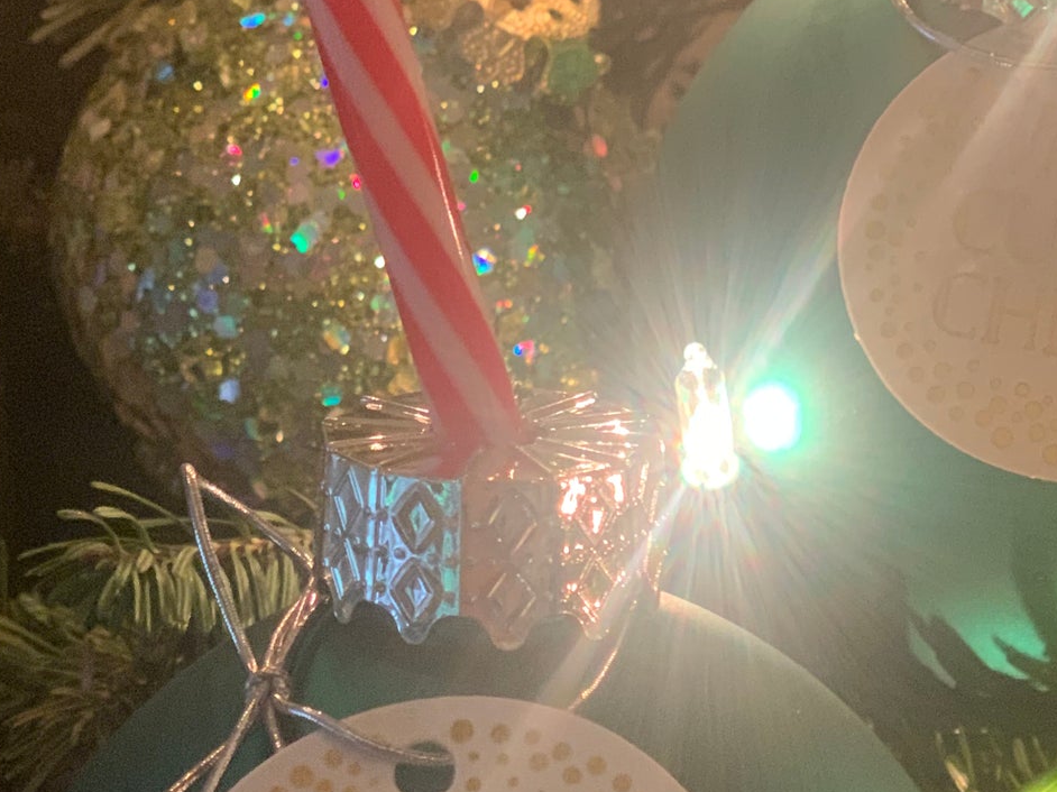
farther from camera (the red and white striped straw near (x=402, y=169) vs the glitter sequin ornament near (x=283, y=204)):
the glitter sequin ornament
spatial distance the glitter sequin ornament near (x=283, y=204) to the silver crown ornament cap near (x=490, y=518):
3.6 inches
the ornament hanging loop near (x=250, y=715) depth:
7.6 inches
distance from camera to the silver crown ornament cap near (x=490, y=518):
7.5 inches
